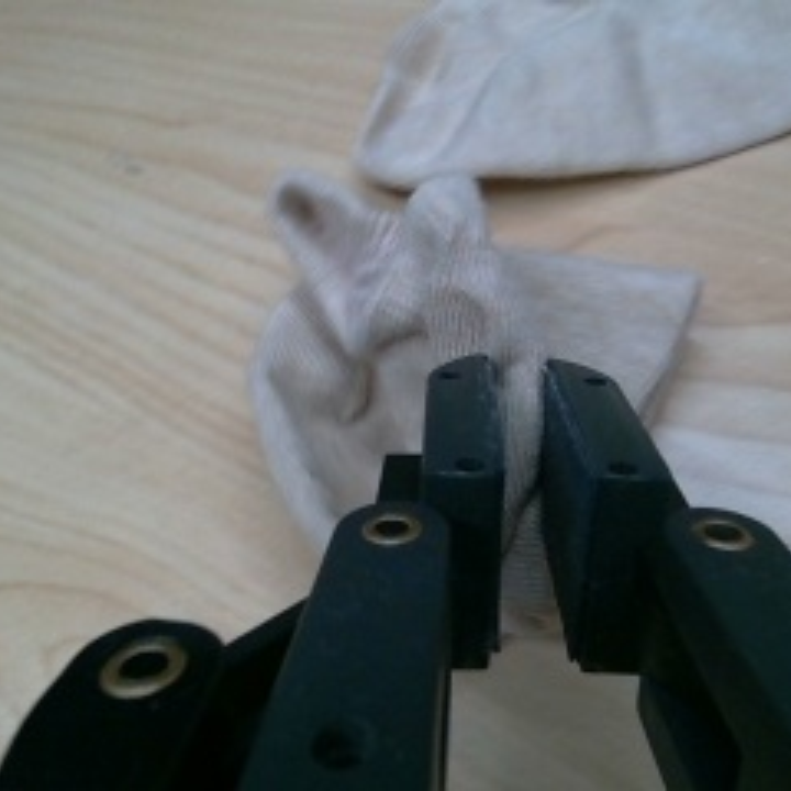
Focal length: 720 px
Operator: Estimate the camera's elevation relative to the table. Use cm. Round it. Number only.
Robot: 12
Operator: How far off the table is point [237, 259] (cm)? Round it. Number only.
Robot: 0
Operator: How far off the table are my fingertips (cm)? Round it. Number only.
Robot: 2
